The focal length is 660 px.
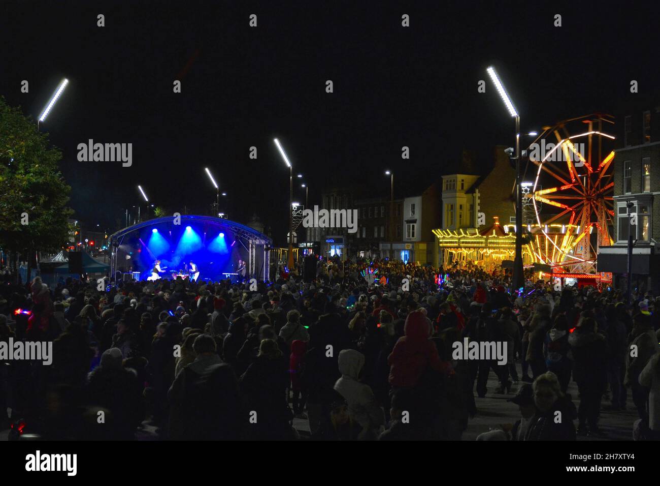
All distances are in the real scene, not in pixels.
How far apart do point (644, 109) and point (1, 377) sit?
33.8 m

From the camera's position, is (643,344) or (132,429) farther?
(643,344)

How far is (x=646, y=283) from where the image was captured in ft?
108

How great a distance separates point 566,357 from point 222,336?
5282 mm

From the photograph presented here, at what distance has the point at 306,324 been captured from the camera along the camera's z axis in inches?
495

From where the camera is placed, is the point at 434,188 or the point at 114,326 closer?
the point at 114,326

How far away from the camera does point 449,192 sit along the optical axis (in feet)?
206

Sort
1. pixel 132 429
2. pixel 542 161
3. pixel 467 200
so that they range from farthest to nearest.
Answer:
pixel 467 200
pixel 542 161
pixel 132 429

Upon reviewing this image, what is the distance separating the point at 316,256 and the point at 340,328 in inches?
739

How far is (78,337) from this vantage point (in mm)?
7156

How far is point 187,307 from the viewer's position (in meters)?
15.1

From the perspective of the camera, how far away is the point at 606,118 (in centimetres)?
3728

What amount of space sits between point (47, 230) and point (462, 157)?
134 ft

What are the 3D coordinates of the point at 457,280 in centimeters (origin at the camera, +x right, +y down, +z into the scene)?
(519, 152, 2673)

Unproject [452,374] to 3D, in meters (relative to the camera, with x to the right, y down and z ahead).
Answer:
(1.28, 1.38, 6.87)

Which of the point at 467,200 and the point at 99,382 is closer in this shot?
the point at 99,382

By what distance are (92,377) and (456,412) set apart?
3547mm

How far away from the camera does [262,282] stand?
68.5 feet

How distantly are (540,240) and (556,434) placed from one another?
43.5 m

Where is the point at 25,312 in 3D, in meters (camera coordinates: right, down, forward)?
(-5.50, 1.26, 11.82)

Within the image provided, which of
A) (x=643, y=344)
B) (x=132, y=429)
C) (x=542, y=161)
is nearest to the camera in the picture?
(x=132, y=429)

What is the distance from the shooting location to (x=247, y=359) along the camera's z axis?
8367mm

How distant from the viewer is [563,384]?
9.82 m
